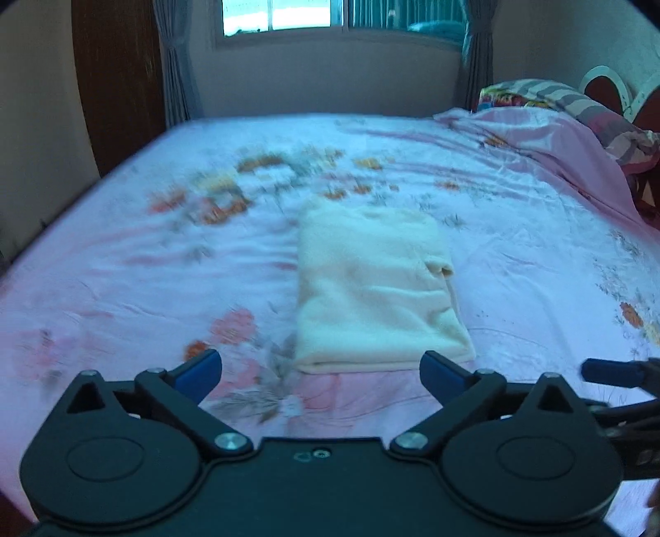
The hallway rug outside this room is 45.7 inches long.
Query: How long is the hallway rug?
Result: 45.7 inches
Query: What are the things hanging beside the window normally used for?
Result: Blocking light and giving privacy
Query: How much farther from the viewer is the spot at (x=354, y=56) than the spot at (x=465, y=170)? Tell me briefly.
Result: Around 32.4 inches deeper.
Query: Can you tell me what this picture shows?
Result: A dark two-jawed gripper is in front of a bed with a pink and white floral sheet, where a folded cream cloth lies, with a striped pillow, a window and curtains behind.
Query: What distance separates the folded cream garment at (x=373, y=285) from the camera? Tell me briefly.
Result: I'd estimate 13.5 inches.
